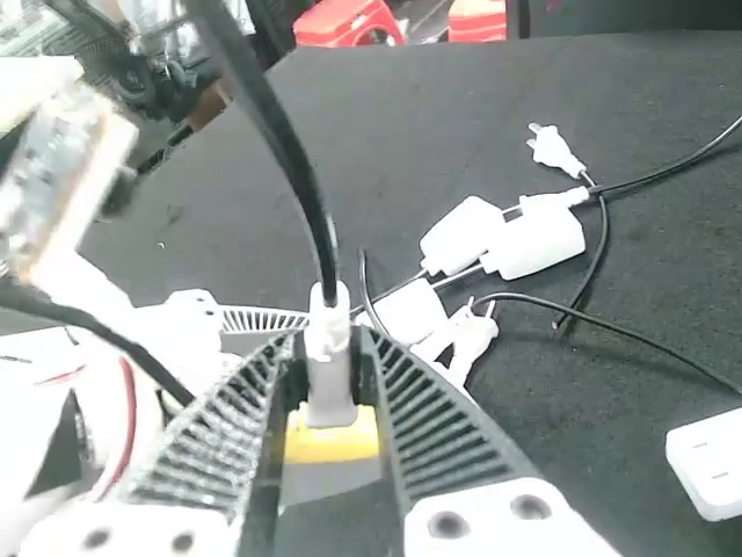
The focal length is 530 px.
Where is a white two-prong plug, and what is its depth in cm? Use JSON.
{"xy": [327, 361], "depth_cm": 12.1}
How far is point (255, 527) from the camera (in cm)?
8.3
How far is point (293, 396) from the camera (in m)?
0.12
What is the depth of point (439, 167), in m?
0.42
